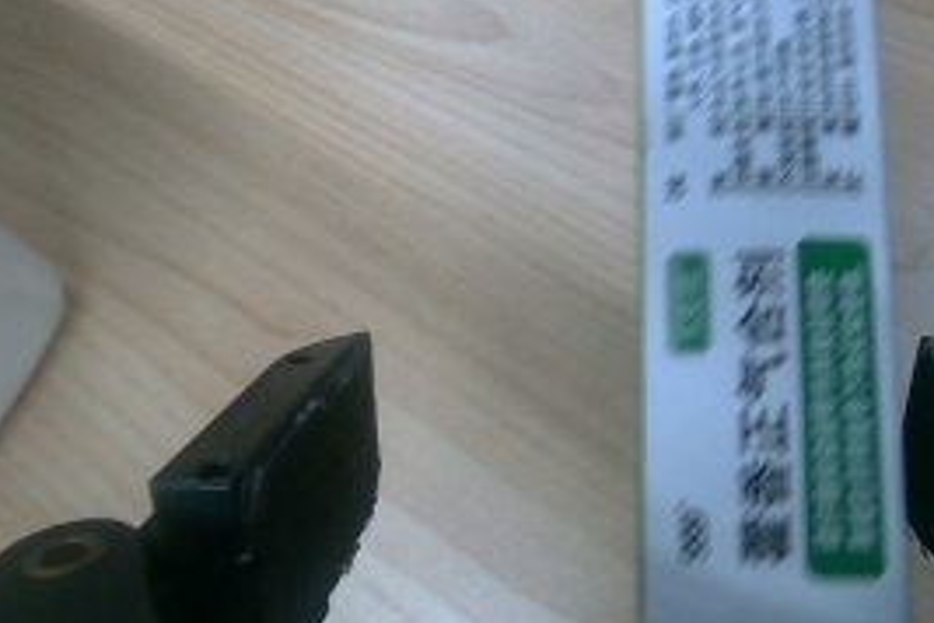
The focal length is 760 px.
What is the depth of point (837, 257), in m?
0.083
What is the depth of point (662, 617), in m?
0.080
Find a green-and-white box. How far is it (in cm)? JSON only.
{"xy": [771, 474], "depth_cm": 8.0}
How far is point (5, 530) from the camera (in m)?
0.192
